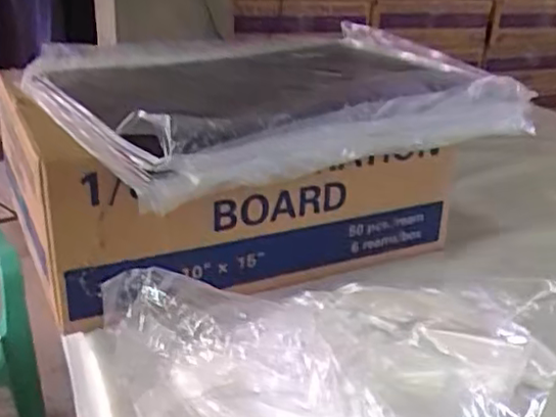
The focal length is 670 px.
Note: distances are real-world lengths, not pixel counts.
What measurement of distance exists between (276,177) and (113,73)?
343mm

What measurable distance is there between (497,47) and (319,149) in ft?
6.083

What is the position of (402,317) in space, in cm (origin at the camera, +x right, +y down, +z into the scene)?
(13.7, 12.0, 73.6)

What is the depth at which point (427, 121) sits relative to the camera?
0.787 m

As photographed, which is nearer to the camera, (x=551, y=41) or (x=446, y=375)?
(x=446, y=375)

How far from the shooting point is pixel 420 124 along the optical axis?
2.583 ft

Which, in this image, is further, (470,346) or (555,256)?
(555,256)

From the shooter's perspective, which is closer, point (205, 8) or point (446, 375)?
point (446, 375)

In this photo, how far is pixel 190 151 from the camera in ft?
1.973

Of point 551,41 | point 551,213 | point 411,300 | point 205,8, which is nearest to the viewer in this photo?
point 411,300

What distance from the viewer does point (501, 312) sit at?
70.8 centimetres

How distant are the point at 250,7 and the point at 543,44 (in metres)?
1.165

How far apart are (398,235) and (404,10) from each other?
1.113 meters

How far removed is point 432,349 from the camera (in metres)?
0.675

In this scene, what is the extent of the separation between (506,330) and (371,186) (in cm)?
31.3

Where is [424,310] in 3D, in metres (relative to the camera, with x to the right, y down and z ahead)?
(0.163, 0.113, 0.742)

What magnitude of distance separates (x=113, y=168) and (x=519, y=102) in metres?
0.538

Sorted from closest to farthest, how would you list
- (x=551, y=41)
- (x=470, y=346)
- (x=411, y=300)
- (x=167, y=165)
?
(x=167, y=165)
(x=470, y=346)
(x=411, y=300)
(x=551, y=41)

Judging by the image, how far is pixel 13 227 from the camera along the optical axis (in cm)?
270.5

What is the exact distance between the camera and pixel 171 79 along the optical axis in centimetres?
87.8

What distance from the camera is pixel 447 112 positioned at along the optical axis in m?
0.788

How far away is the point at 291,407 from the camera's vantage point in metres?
0.560

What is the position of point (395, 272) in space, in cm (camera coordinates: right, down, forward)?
(15.4, 8.4, 87.6)
